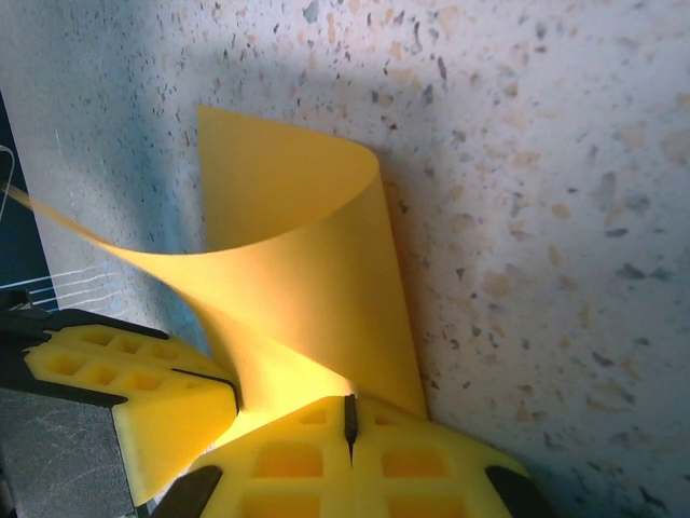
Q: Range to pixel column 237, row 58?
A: 100 mm
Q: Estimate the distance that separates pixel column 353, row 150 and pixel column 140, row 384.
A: 104 mm
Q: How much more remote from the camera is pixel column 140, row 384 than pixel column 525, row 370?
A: 71 mm
